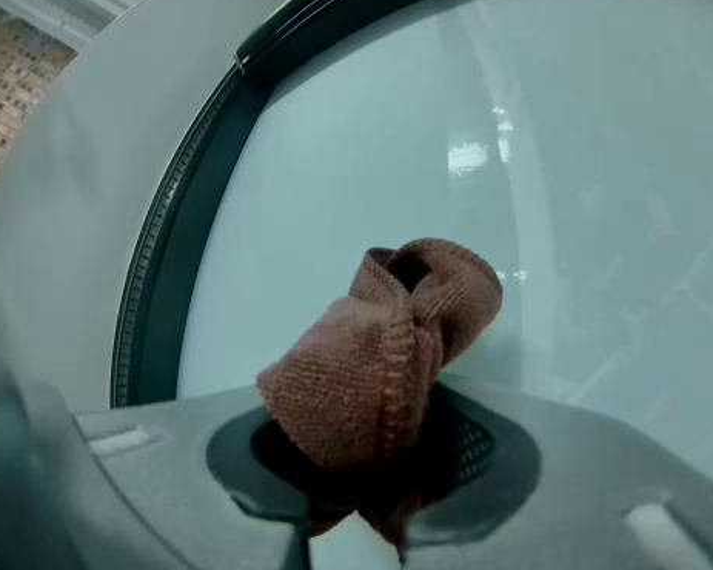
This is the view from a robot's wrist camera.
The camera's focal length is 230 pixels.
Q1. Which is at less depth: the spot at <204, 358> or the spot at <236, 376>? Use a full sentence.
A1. From the camera's viewpoint, the closer of the spot at <204, 358> and the spot at <236, 376> is the spot at <236, 376>.

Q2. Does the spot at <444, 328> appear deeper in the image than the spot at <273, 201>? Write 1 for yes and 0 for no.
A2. 0

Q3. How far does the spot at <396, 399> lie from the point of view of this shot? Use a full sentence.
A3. The scene depth at the spot at <396, 399> is 60 millimetres.

